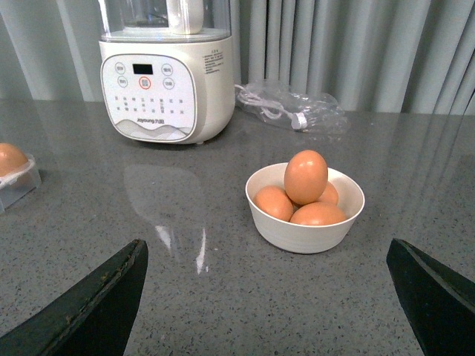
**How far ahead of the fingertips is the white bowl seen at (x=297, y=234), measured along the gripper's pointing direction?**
12.8 cm

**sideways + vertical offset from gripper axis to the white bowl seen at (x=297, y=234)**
right by 4.5 cm, then down by 10.2 cm

